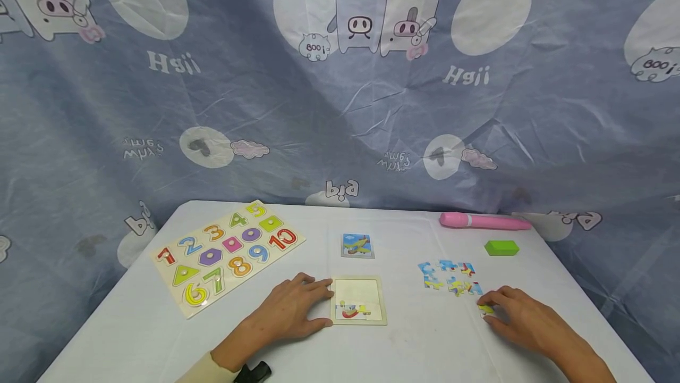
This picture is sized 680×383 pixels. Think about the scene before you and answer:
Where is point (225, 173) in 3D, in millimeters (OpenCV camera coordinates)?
(-298, -57, 694)

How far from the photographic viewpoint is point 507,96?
53.6 centimetres

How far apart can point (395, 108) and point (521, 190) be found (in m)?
0.41

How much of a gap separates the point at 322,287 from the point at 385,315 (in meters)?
0.14

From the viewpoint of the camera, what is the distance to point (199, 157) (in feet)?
2.14

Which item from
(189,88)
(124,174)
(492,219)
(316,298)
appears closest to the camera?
(316,298)

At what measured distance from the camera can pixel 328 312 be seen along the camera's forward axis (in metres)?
0.50

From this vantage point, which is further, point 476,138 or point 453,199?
point 453,199

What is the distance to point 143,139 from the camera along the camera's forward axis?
604mm

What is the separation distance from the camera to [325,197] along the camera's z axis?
2.426 feet

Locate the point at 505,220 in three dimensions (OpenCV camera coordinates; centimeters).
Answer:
(46.2, 8.4, 67.2)

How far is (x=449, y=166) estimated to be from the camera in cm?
66.4

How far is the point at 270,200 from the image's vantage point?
0.76m

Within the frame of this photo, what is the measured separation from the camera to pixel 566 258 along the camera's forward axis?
2.135 ft

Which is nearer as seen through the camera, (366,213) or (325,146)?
(325,146)

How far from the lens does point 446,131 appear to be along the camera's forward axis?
62.2 centimetres

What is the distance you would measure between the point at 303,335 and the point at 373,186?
44.0cm

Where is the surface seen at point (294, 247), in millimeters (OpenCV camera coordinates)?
(-95, 153, 624)

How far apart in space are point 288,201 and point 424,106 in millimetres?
461

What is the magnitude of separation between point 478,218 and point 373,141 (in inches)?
14.96

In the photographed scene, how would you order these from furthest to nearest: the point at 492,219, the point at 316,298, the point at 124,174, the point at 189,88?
the point at 492,219
the point at 124,174
the point at 189,88
the point at 316,298

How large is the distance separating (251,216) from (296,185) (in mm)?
156

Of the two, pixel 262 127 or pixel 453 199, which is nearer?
pixel 262 127
